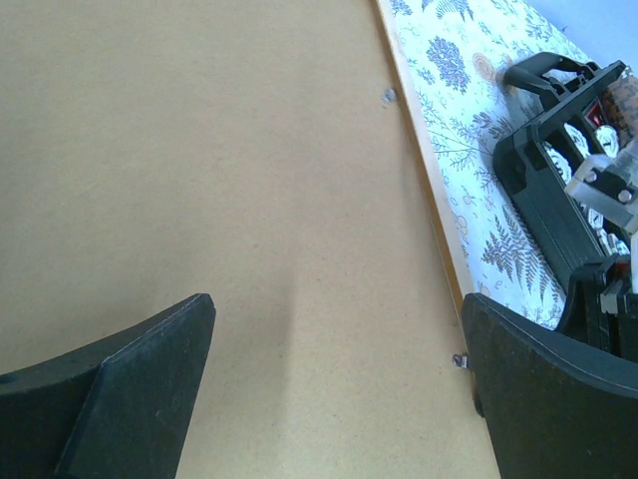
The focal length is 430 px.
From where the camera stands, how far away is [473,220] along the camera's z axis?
0.35 m

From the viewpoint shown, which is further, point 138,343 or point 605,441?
point 138,343

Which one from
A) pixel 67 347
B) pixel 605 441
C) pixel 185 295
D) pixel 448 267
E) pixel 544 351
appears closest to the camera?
pixel 605 441

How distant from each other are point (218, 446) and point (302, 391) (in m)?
0.05

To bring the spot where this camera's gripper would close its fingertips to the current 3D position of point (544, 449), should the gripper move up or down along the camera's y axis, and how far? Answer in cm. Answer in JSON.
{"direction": "down", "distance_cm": 2.4}

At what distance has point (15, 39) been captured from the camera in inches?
8.34

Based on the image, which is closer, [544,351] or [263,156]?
[544,351]

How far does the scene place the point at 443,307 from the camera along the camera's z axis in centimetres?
30.5

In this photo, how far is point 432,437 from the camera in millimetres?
265

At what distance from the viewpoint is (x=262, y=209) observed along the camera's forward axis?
0.25 m

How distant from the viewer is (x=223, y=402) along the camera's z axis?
209 millimetres

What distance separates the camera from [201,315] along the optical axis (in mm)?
137

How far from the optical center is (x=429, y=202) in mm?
319

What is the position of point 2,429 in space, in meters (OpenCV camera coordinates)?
(-0.042, 0.025, 0.059)

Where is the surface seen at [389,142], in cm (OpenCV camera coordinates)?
(5.4, -7.4, 32.6)

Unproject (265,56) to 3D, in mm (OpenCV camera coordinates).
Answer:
(-35, -122, 289)

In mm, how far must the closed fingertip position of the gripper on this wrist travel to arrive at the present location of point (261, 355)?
94

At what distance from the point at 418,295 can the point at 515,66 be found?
0.988 ft

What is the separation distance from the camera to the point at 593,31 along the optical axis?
0.59m

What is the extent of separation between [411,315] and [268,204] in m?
0.12

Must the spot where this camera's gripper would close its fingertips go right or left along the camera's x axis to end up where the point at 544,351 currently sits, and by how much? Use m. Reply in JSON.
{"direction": "right", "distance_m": 0.041}

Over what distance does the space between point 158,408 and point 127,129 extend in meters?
0.17

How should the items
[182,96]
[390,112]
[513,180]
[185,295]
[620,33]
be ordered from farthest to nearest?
[620,33], [513,180], [390,112], [182,96], [185,295]

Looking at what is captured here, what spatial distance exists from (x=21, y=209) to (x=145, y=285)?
0.06 metres

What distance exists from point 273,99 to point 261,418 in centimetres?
19.2

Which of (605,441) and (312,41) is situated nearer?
(605,441)

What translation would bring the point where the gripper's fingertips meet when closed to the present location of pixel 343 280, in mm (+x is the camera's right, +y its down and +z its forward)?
(8, 5, 118)
